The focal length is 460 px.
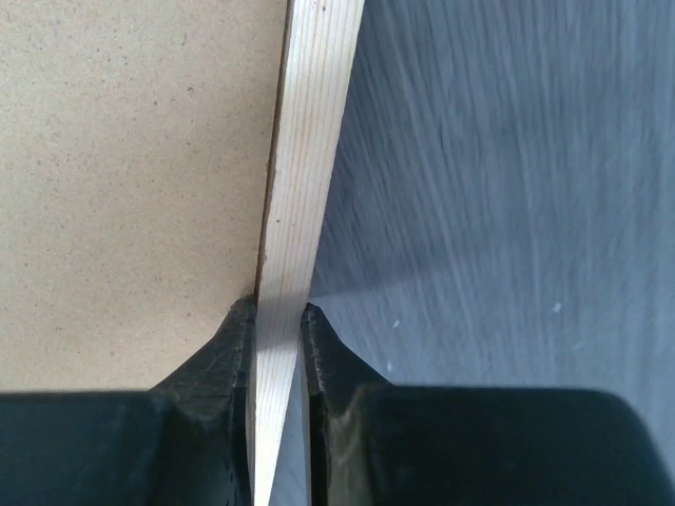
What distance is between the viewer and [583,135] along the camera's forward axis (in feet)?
0.453

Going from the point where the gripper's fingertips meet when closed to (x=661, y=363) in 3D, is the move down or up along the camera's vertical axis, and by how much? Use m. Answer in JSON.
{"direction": "down", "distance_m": 0.023}

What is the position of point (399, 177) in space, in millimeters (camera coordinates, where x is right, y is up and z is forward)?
(18, 22, 139)

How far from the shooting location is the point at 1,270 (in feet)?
0.433

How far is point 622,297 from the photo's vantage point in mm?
172

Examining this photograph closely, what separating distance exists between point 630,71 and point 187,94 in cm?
11.8

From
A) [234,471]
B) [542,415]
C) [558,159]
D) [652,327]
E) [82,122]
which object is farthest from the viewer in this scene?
[652,327]

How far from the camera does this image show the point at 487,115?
132 mm

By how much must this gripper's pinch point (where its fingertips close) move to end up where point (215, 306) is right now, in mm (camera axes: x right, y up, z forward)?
(-23, 2, 2)

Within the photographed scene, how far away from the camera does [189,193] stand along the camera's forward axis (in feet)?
0.426

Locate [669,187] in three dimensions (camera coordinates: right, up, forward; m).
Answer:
(0.101, 0.020, 0.150)

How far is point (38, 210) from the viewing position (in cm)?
12.5

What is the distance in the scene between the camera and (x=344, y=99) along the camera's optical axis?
0.114 m

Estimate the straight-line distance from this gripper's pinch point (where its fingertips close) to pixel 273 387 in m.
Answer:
0.026

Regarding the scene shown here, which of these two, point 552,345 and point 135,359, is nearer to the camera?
point 135,359

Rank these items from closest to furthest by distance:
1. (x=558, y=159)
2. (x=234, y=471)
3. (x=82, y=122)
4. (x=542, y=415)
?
(x=542, y=415) < (x=234, y=471) < (x=82, y=122) < (x=558, y=159)

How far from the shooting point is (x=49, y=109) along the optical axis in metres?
0.112

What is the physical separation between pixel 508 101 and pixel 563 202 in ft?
0.129

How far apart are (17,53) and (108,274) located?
6.6 cm

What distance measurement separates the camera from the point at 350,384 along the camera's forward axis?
0.082 meters

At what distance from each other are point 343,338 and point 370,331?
0.010 m

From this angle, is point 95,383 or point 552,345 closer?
point 95,383

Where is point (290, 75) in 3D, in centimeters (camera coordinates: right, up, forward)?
(-1.1, 4.3, 10.9)

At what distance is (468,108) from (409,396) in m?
0.113

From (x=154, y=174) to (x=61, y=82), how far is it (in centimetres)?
3.2

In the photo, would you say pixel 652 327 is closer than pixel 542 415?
No

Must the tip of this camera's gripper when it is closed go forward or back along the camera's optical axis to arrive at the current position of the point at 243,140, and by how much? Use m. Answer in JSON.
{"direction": "back", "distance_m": 0.023}
